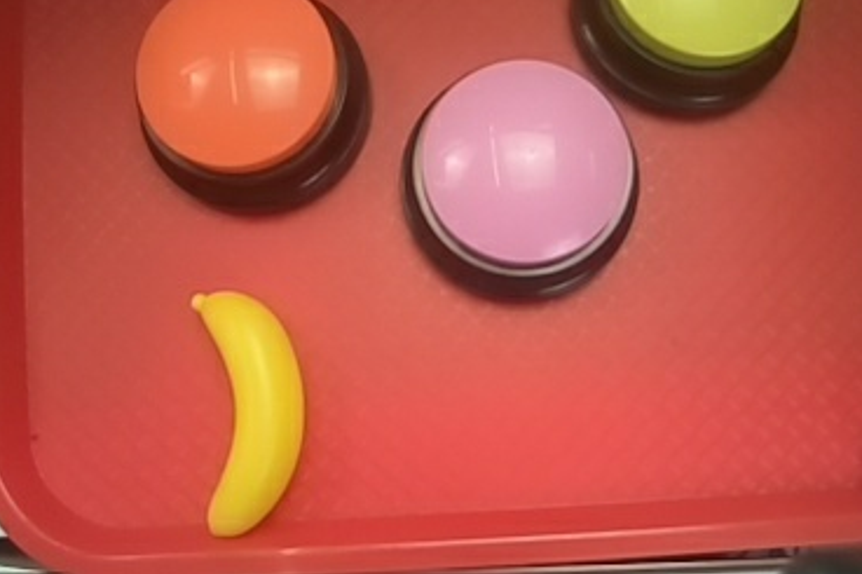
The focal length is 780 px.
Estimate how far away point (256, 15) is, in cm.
26.0
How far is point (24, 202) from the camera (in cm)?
29.1
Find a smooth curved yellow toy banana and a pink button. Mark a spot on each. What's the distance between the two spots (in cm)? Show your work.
Smooth curved yellow toy banana: at (258, 413), depth ≈ 27.1 cm
Pink button: at (525, 167), depth ≈ 26.3 cm
Gap in the image plane ≈ 12.5 cm
Depth gap = 27.1 - 26.3 = 0.8 cm
Total distance = √(gap in the image plane² + depth gap²) = √(12.5² + 0.8²) = 12.5 cm
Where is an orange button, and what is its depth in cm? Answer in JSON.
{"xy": [240, 76], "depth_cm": 26.0}
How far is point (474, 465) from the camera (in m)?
0.290
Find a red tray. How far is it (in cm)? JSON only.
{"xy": [750, 364], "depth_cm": 29.4}
